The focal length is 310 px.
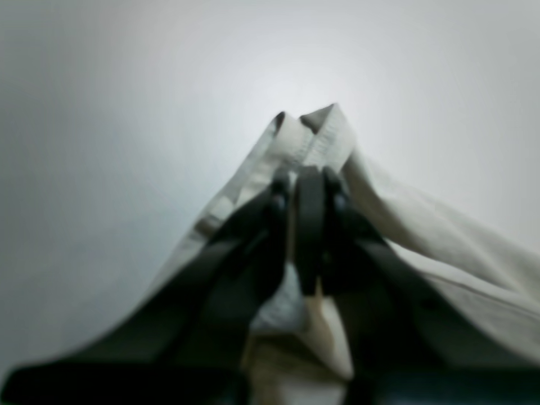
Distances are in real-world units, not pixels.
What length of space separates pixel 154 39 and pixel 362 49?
0.12 metres

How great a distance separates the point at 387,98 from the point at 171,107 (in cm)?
12.7

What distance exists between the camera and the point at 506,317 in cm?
15.8

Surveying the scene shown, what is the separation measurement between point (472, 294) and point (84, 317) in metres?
0.20

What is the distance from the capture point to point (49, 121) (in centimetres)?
16.2

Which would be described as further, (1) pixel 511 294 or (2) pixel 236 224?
(1) pixel 511 294

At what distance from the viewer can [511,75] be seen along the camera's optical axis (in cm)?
19.9

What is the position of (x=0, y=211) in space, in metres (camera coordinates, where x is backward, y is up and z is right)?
(-0.152, -0.004, -0.124)

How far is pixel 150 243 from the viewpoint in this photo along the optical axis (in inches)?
6.14

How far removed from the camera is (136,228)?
6.17 inches

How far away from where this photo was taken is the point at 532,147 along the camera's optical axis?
7.49 inches

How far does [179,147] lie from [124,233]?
51mm

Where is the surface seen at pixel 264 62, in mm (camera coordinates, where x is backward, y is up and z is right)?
(-180, 82, -3)

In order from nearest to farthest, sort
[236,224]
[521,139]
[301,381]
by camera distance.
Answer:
[236,224]
[301,381]
[521,139]

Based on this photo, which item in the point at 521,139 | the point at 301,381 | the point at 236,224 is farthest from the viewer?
the point at 521,139

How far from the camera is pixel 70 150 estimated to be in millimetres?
160

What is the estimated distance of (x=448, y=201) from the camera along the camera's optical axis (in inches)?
6.93

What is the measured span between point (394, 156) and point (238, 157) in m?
0.09

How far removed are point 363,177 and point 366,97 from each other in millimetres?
56

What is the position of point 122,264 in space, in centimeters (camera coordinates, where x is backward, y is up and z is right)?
(-15.3, -3.0, -7.0)

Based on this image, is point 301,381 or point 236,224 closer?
point 236,224

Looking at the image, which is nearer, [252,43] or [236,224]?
[236,224]

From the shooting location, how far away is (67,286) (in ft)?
0.49
